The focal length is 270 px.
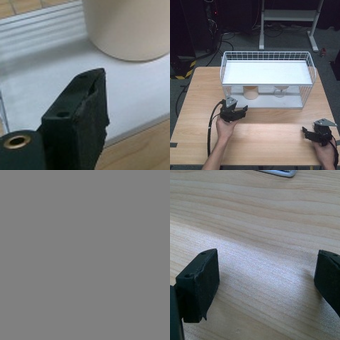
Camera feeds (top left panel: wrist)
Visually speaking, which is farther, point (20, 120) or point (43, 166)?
point (20, 120)

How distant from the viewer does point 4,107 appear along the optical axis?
21.1cm

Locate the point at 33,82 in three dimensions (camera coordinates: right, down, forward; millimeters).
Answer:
(-37, -2, 220)

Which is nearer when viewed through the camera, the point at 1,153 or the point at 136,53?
the point at 1,153

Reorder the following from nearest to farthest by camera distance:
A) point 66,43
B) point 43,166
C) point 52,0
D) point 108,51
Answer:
1. point 43,166
2. point 108,51
3. point 66,43
4. point 52,0

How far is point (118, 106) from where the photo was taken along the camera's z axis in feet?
0.641

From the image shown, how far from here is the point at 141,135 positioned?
0.645 ft

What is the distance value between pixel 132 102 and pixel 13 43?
0.381 feet

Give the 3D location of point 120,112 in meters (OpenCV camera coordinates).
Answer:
(0.025, 0.019, 0.192)

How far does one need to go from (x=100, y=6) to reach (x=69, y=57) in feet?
0.188

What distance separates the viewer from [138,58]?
21.0 centimetres

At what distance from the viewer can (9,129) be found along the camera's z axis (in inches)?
7.81

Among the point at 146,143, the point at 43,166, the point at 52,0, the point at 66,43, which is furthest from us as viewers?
the point at 52,0

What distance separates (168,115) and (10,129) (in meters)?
0.106

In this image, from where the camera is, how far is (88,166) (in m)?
0.082

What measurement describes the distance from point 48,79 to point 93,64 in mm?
36

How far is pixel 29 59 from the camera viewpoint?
0.234m

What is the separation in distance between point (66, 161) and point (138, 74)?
0.143 meters

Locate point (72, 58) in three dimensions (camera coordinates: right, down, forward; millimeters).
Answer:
(-9, -21, 229)

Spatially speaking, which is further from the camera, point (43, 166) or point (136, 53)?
point (136, 53)

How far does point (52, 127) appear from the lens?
7.5cm

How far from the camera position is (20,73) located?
0.743 ft

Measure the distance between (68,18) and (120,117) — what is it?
0.377ft
